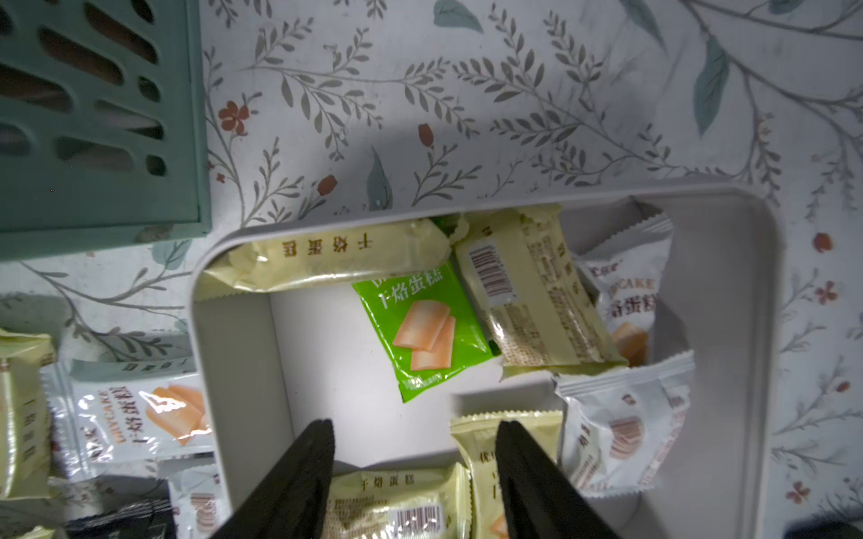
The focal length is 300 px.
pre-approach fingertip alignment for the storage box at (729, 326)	right 114 mm / up 19 mm
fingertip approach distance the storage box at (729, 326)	29 mm
